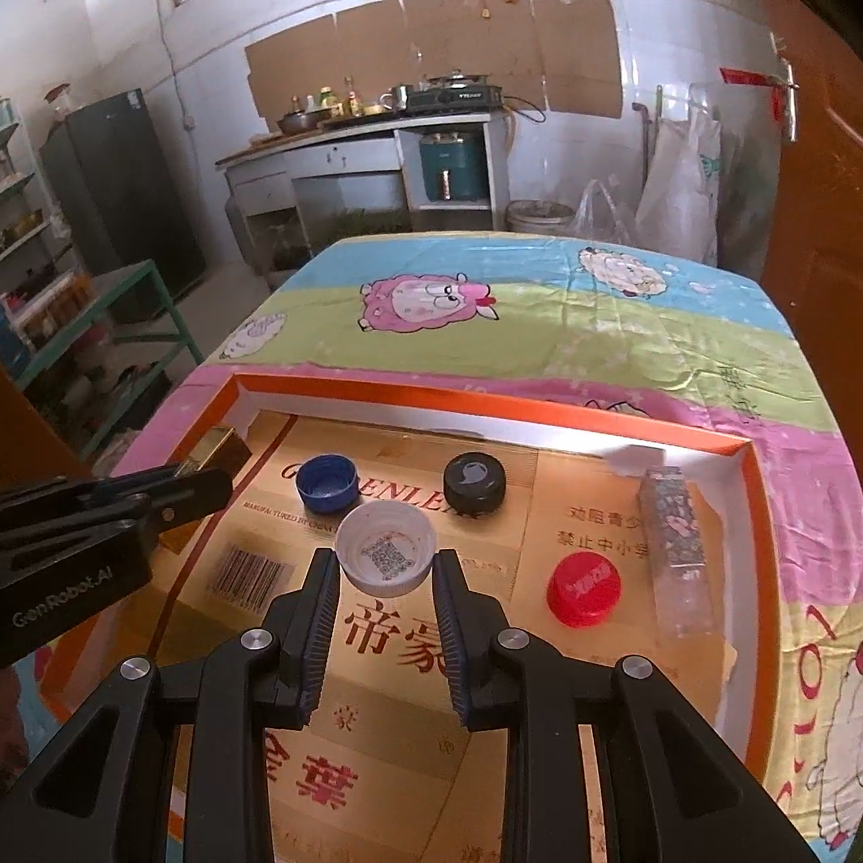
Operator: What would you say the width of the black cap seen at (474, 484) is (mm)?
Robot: 29 mm
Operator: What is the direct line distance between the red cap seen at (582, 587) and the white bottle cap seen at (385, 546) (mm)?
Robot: 79 mm
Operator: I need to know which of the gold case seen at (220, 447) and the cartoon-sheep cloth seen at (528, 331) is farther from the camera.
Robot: the cartoon-sheep cloth
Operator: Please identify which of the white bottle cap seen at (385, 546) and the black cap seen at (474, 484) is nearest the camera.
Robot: the white bottle cap
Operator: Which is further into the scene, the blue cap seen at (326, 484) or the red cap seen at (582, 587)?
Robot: the blue cap
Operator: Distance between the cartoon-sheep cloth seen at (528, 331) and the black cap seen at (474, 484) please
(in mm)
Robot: 151 mm
